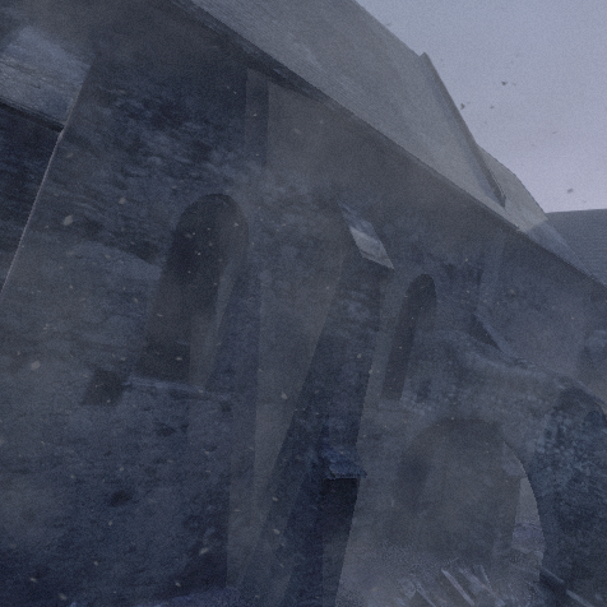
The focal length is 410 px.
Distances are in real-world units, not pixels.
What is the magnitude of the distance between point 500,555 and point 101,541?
264 inches

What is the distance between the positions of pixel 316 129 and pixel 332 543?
5.89 m

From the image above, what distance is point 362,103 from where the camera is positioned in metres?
7.15

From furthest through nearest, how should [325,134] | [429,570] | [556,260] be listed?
[556,260] > [429,570] > [325,134]

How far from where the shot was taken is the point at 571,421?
5378 millimetres

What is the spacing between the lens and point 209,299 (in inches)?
242

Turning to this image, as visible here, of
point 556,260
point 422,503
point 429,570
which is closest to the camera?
point 429,570

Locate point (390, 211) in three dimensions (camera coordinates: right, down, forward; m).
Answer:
(1.64, -1.73, 7.30)

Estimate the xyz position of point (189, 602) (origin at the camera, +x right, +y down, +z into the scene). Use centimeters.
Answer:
(-144, 388, 595)

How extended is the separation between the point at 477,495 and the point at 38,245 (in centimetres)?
830

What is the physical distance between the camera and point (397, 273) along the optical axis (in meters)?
7.53

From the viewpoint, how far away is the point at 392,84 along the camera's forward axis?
9056 mm

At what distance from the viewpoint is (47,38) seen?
4.34 m

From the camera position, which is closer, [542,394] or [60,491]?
[60,491]

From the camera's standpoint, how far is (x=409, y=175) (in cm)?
746

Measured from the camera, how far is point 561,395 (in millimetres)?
5575

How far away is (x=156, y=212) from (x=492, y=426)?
19.4 ft

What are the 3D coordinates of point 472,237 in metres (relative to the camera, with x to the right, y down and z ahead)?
(3.78, -1.48, 8.61)

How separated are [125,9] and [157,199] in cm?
226

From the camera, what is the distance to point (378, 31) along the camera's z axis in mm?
11027

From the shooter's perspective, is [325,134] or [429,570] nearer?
[325,134]

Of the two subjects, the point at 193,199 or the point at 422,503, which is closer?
the point at 193,199

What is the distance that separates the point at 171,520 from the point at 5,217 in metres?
4.26
